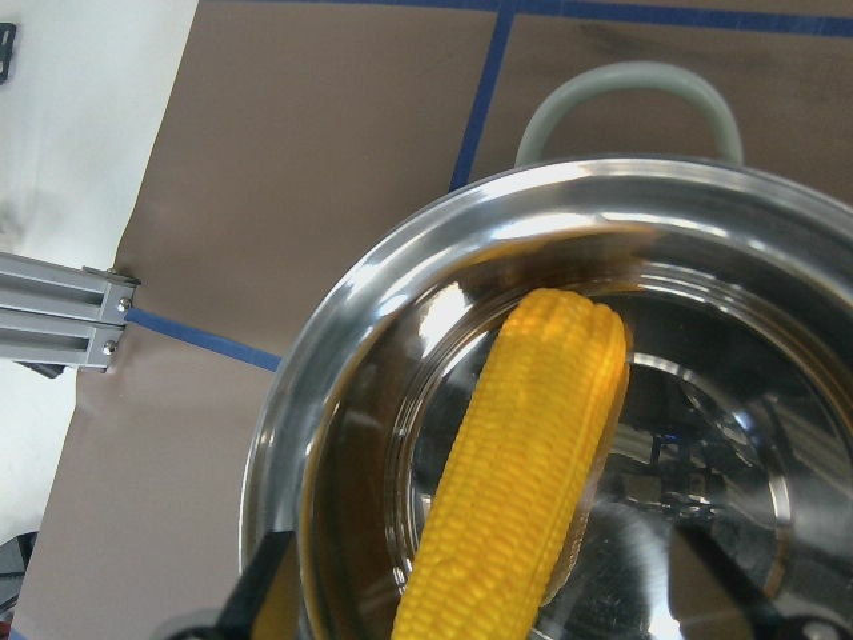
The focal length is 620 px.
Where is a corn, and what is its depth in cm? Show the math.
Location: (547, 394)
Endpoints: (451, 453), (578, 503)
Apparent size = √((578 - 451)² + (503 - 453)²) = 136 px
Real size ≈ 5.0 cm
Distance from the camera = focal length · real size / apparent size = 620 · 5.0 / 136 = 22.8 cm
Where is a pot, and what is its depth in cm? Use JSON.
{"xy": [721, 260], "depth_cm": 20.3}
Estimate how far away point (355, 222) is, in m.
0.373
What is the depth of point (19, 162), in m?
0.598
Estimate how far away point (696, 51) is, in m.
0.315
